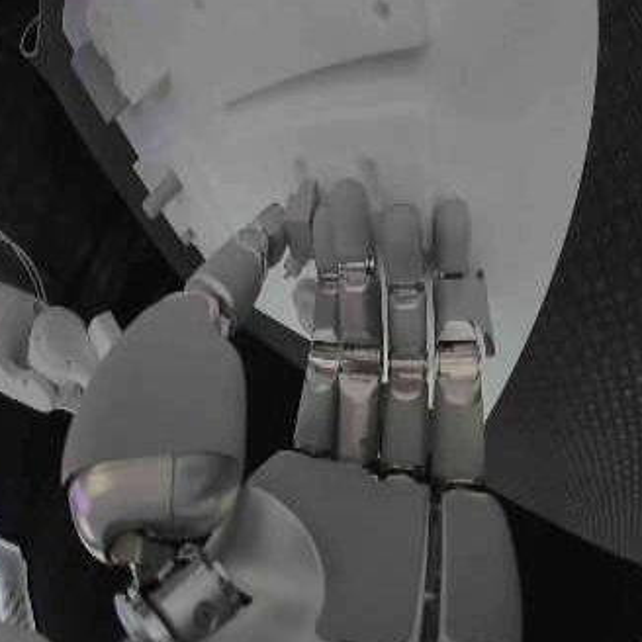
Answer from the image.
If you measured straight from the spot at pixel x=112, y=157 to the spot at pixel x=386, y=20 with a ruler, what would you get? Round it. Don't use digits.
forty-eight centimetres
please estimate depth for the spot at pixel x=412, y=98
Round it. Don't use digits.
eight centimetres
The spot at pixel x=112, y=157 further away than the spot at pixel x=321, y=45? Yes or no?
yes
Estimate the distance between the camera and the spot at pixel x=476, y=184. Round it. Don't use digits.
nine centimetres
Can you tell how far the spot at pixel x=386, y=20 is from the camera? Round it. Don't use digits.
six centimetres
what's the gap in depth from the spot at pixel x=333, y=165 to the spot at pixel x=159, y=114
Round it. Don't use digits.
six centimetres
Quick check: how far is the spot at pixel x=321, y=45 from the spot at pixel x=476, y=184? Round it. Don't use digits.
seven centimetres
